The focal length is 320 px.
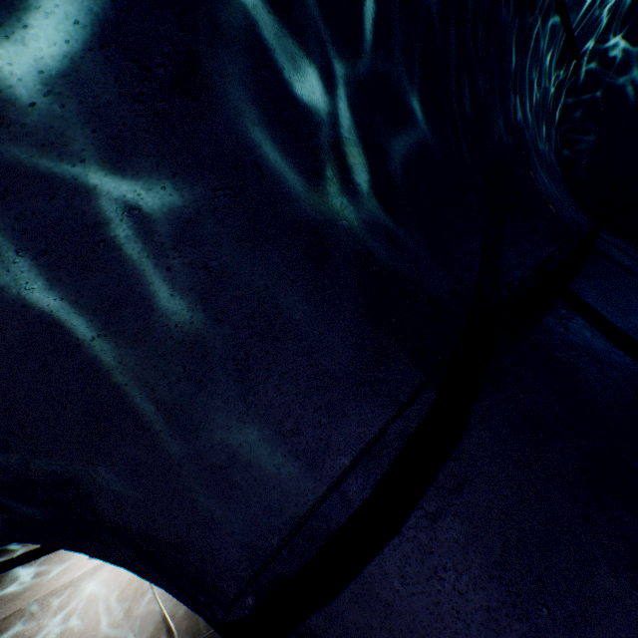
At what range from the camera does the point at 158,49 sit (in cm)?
96

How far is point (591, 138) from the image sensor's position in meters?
5.87

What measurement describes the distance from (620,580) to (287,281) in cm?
130

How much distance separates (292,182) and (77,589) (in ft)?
17.2

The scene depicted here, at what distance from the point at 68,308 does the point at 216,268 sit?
457 millimetres

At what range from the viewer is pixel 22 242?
0.92 metres

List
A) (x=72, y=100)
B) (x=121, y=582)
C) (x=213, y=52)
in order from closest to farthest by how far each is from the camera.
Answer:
(x=72, y=100), (x=213, y=52), (x=121, y=582)

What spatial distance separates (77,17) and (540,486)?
1907 mm

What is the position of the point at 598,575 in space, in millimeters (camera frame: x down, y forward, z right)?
(717, 892, 782)

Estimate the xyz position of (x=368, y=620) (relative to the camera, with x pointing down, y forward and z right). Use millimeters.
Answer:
(909, 961, 149)

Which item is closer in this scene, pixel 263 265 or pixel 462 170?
pixel 263 265

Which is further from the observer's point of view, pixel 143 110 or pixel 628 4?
pixel 628 4

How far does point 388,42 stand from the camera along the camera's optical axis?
60.3 inches

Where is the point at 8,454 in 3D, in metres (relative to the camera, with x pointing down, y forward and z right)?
(0.46, 1.08, -1.05)

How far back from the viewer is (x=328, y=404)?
1078mm

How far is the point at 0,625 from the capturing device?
3121mm

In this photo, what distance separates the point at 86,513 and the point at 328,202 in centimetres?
149

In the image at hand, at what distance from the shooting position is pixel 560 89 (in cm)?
494

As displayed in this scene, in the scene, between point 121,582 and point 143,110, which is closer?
point 143,110

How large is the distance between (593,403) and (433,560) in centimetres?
84

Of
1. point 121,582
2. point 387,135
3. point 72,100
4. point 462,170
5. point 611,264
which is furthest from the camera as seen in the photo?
point 121,582

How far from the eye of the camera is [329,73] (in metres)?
1.27

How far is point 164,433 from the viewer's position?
3.50 ft
